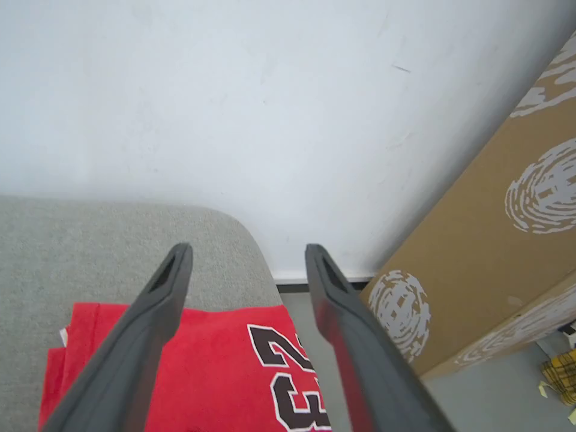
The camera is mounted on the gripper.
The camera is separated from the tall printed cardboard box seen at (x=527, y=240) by 52.0 cm.
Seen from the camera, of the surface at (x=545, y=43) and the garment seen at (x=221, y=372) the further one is the surface at (x=545, y=43).
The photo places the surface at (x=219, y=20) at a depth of 36.5 cm.
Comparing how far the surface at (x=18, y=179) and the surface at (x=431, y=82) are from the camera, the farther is the surface at (x=431, y=82).
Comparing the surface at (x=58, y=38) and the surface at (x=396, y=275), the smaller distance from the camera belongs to the surface at (x=58, y=38).
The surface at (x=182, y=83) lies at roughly 40.1 cm from the camera.
